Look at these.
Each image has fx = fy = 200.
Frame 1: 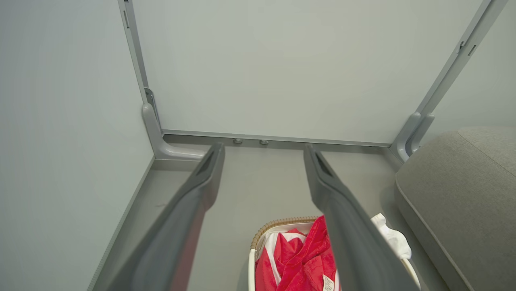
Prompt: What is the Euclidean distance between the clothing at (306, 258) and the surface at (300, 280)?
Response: around 4.8 cm

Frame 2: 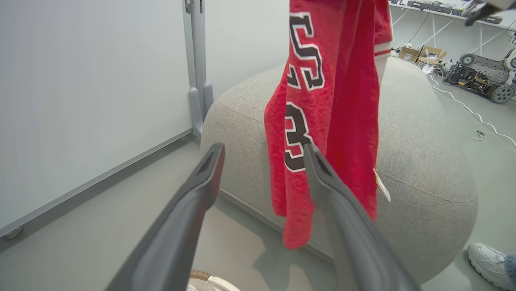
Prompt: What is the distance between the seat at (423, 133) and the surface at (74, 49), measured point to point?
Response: around 72.4 cm

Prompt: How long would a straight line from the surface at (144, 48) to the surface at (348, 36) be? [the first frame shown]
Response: around 58.0 cm

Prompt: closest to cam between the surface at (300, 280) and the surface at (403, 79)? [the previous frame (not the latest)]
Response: the surface at (300, 280)

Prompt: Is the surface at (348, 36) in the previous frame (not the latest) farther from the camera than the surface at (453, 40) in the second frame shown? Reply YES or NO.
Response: NO

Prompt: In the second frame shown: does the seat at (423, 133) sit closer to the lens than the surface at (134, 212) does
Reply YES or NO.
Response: YES

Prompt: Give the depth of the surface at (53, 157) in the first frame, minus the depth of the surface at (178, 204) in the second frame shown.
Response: 18.9 cm

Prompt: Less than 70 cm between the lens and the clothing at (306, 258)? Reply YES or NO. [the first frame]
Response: YES

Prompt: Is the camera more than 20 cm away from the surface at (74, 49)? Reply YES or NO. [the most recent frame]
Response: YES

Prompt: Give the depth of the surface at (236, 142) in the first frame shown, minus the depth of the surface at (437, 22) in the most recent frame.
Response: -149.2 cm

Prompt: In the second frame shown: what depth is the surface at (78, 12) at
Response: around 36.8 cm

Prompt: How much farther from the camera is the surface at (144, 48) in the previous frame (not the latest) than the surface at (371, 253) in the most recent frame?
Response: 48.3 cm

